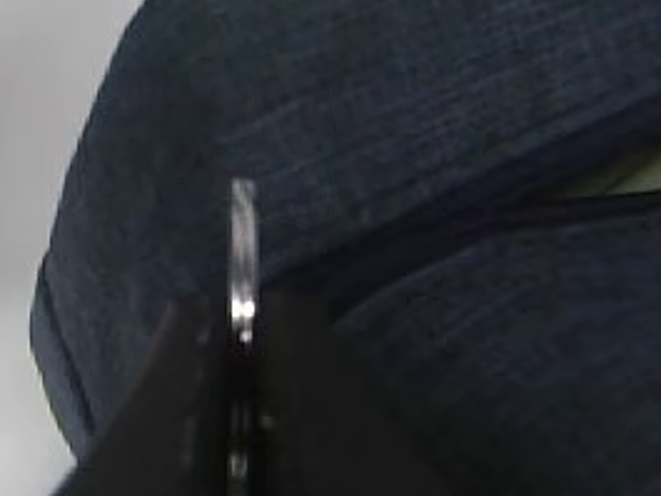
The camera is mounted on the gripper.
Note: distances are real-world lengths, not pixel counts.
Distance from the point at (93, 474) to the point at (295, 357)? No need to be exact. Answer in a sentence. The distance from the point at (295, 357) to the point at (93, 474) is 2 cm.
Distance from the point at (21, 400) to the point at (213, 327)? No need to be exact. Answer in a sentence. The distance from the point at (213, 327) to the point at (21, 400) is 22 cm.
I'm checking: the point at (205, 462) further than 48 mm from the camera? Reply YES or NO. YES.
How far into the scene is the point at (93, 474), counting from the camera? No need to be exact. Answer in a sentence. From the viewpoint of this photo, the point at (93, 474) is 9 cm away.
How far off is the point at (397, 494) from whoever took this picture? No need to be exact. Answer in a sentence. The range from the camera to the point at (397, 494) is 9 cm.
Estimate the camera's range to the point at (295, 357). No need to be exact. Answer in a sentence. The point at (295, 357) appears at a camera distance of 10 cm.
